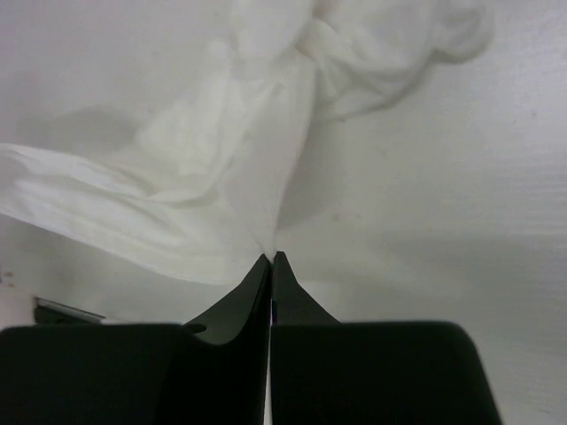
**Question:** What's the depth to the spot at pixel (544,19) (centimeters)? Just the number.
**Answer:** 15.8

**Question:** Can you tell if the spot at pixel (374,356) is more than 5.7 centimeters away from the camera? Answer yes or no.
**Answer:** No.

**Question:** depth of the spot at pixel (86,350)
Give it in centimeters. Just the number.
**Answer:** 3.3

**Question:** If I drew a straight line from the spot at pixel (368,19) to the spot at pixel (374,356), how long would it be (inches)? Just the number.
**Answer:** 8.2

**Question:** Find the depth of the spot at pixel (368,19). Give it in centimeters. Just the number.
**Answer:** 19.6

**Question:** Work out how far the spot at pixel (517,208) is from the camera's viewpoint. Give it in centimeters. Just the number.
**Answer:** 17.2

